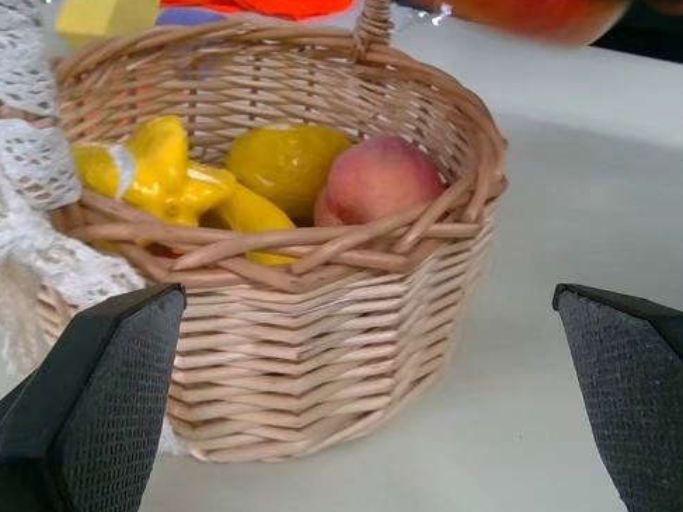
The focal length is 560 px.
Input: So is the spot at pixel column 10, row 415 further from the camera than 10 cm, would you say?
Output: No.
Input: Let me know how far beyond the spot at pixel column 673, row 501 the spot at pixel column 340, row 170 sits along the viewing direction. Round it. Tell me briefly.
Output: 19 cm more distance.
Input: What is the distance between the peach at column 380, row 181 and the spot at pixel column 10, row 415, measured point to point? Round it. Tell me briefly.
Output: Roughly 20 cm in a straight line.
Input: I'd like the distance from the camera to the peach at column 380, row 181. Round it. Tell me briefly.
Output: Depth: 25 cm.
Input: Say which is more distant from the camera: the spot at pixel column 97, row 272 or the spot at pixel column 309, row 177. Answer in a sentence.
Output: The spot at pixel column 309, row 177 is the farther one.
